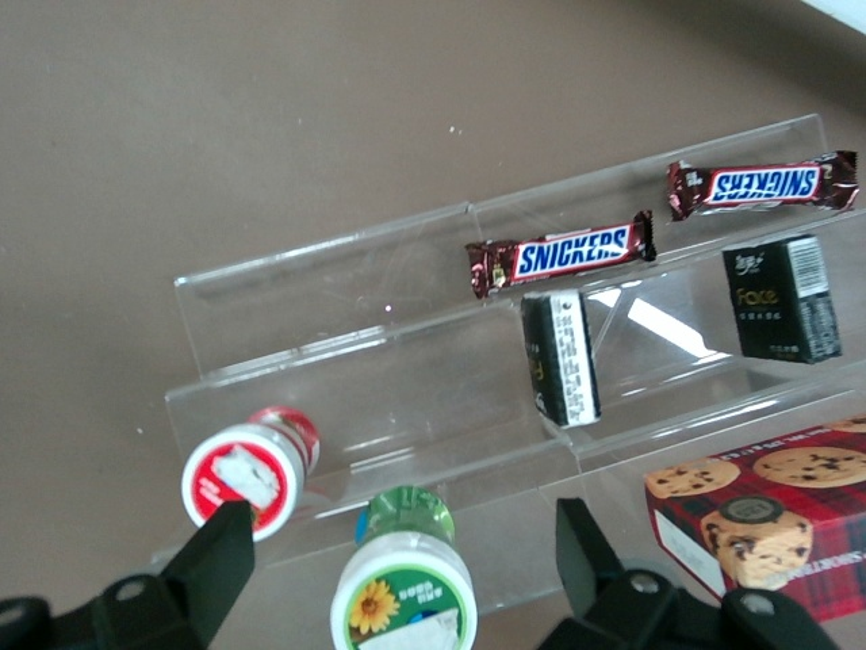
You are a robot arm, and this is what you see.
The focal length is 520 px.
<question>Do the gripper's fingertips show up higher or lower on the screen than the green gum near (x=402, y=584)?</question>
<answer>Higher.</answer>
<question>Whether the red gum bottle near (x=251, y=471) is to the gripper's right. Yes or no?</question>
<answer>No.</answer>
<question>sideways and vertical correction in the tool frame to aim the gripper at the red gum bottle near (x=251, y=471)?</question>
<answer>Left: 3.2 inches and down: 1.1 inches.</answer>
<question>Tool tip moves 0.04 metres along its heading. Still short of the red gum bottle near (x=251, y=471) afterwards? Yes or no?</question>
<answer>Yes.</answer>
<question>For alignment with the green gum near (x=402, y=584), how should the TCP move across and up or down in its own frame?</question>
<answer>Left: 0.2 inches and down: 1.8 inches.</answer>
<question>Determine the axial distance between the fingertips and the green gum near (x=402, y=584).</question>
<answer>About 1.2 inches.</answer>
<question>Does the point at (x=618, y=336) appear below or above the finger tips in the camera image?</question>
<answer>Above.</answer>
